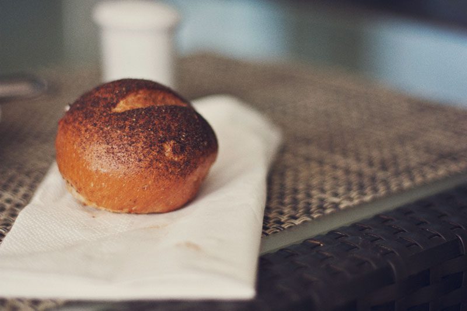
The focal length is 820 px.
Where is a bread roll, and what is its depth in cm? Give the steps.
Pixel: (133, 147)
Edge pixels: (55, 142), (216, 153)
Apparent size = sqrt((216 - 55)**2 + (153 - 142)**2) = 161 px
Physical size ~ 9.0 cm
Depth = focal length * physical size / apparent size = 820 * 9.0 / 161 = 45.8 cm
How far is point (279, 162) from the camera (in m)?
0.58
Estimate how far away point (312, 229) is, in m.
0.47
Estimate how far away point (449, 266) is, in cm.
44.7
